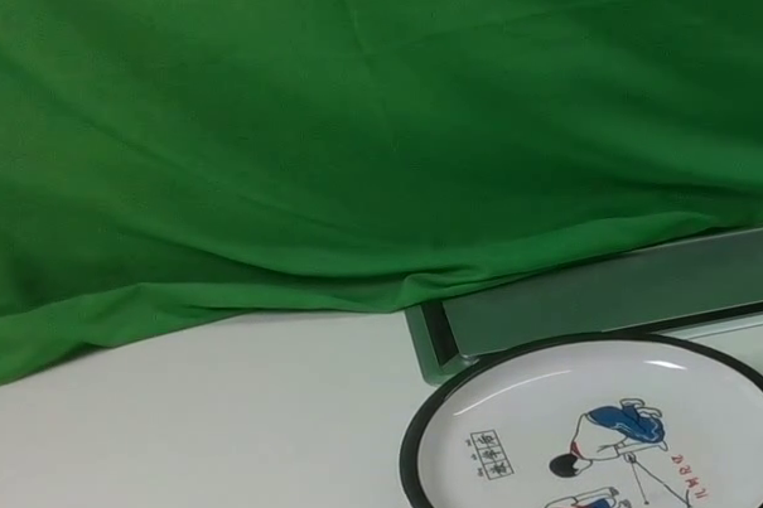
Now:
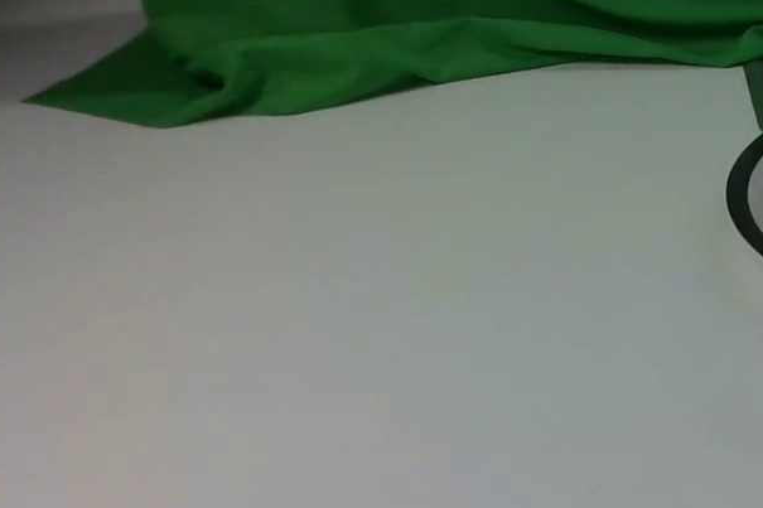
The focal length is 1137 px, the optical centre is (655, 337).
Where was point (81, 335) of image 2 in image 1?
out of view
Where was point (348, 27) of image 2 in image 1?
[17, 301]
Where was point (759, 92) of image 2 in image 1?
[420, 335]
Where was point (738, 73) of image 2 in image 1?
[400, 317]
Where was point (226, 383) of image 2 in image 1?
out of view
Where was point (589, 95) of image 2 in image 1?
[265, 351]
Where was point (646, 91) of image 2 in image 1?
[318, 343]
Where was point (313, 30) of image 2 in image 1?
out of view
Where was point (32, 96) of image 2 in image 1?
out of view
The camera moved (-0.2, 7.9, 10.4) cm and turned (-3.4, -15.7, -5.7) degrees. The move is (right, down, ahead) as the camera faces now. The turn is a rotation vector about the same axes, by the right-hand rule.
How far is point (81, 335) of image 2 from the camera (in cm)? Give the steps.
In image 1: out of view, so can't triangulate
Depth ≈ 43.7 cm
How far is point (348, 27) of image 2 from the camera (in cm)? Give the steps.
In image 1: (17, 301)
Lens distortion: small
Without the rotation = (17, 301) rotated by (3.4, 15.7, 5.7) degrees = (387, 198)
Shift in y = 198 - 27 = 171 px
Pixels from centre = 198 - 337 = -139 px
Depth = (focal length × move down - pixels from centre × move ahead) / shift = (1137 × 7.9 - (-139) × 10.4) / 171 = (8982.3 - (-1445.6)) / 171 = 10427.9 / 171 = 61.0 cm
